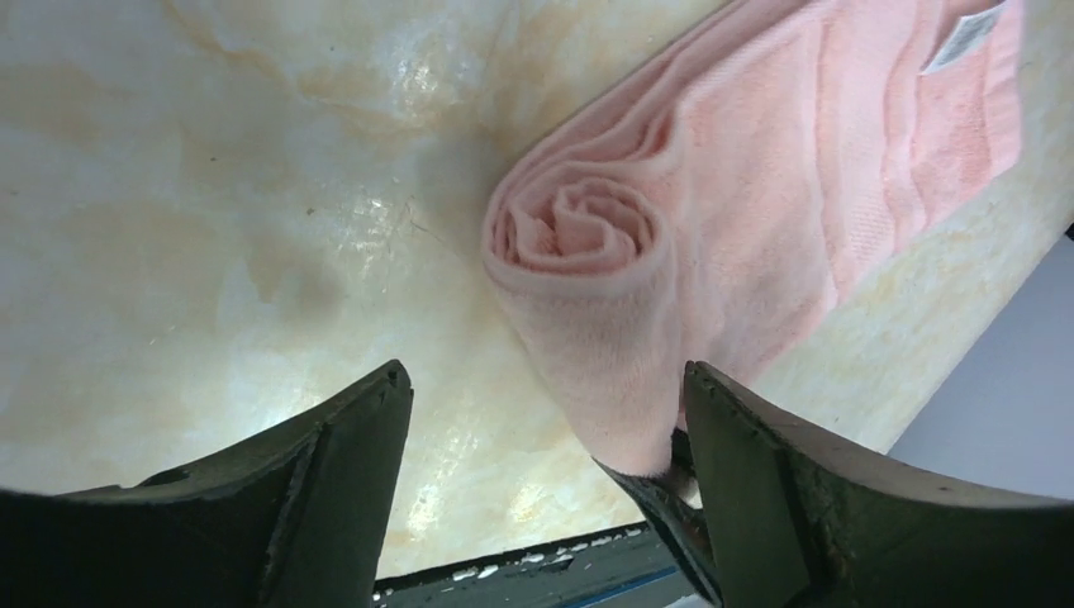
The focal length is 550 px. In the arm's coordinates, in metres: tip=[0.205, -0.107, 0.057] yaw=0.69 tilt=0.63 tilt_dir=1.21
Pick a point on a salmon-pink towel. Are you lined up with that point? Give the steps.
Salmon-pink towel: pixel (695, 218)
Spot straight below the gripper: (467, 294)
Offset right in the picture ≈ 0.090 m
Offset up in the picture ≈ 0.012 m
Picture right, in the arm's axes = (cos(yaw), sin(yaw)) = (cos(0.69), sin(0.69)) = (0.771, 0.637)
Picture up, in the arm's axes = (-sin(yaw), cos(yaw)) = (-0.637, 0.771)
Move = offset right × picture right + offset up × picture up = 0.090 × (0.771, 0.637) + 0.012 × (-0.637, 0.771) = (0.062, 0.067) m
Goal = tip + move = (0.205, -0.107) + (0.062, 0.067) = (0.267, -0.040) m
Distance to move = √(0.062² + 0.067²) = 0.091 m
Lined up (within 0.02 m)? 0.091 ≥ 0.02, so no
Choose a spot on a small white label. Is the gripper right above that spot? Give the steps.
Small white label: pixel (974, 25)
Spot straight below the gripper: (467, 294)
Offset right in the picture ≈ 0.250 m
Offset up in the picture ≈ 0.071 m
Picture right, in the arm's axes = (cos(yaw), sin(yaw)) = (cos(0.69), sin(0.69)) = (0.771, 0.637)
Picture up, in the arm's axes = (-sin(yaw), cos(yaw)) = (-0.637, 0.771)
Move = offset right × picture right + offset up × picture up = 0.250 × (0.771, 0.637) + 0.071 × (-0.637, 0.771) = (0.148, 0.214) m
Goal = tip + move = (0.205, -0.107) + (0.148, 0.214) = (0.353, 0.107) m
Distance to move = √(0.148² + 0.214²) = 0.260 m
Lined up (within 0.02 m)? 0.260 ≥ 0.02, so no
